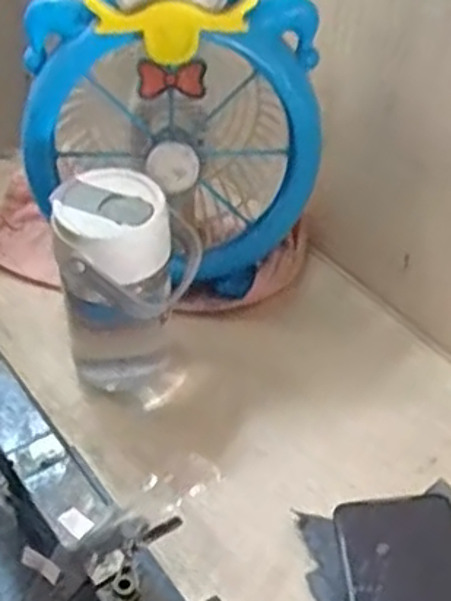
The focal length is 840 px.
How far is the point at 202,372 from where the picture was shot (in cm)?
67.2

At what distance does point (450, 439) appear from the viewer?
0.63 metres

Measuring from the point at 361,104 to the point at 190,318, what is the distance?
21.7 cm

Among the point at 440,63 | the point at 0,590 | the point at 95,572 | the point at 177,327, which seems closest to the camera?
the point at 95,572

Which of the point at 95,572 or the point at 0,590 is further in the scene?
the point at 0,590

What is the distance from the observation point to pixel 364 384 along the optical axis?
0.68 metres

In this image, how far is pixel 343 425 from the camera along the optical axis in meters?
0.65

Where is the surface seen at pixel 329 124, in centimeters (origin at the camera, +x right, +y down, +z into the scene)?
(8.6, -14.6, 72.4)

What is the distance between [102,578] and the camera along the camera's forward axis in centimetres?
36.3

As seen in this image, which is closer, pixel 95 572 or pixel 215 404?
pixel 95 572

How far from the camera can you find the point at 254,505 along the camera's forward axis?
22.81 inches

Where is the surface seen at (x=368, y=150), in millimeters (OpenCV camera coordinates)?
(115, -120, 702)

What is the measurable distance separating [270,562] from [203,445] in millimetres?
108

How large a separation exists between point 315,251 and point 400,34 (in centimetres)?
21.3

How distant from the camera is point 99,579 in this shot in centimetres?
36.3

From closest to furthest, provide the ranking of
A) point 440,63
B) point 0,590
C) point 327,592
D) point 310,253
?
1. point 0,590
2. point 327,592
3. point 440,63
4. point 310,253

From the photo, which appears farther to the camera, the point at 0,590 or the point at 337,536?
the point at 337,536

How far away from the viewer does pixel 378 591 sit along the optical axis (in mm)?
519

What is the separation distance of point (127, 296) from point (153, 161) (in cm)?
12.5

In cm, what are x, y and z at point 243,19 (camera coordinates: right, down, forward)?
(1.1, -19.3, 59.8)

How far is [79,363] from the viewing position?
66.7 cm

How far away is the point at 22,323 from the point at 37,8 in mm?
265

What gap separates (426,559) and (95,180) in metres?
0.34
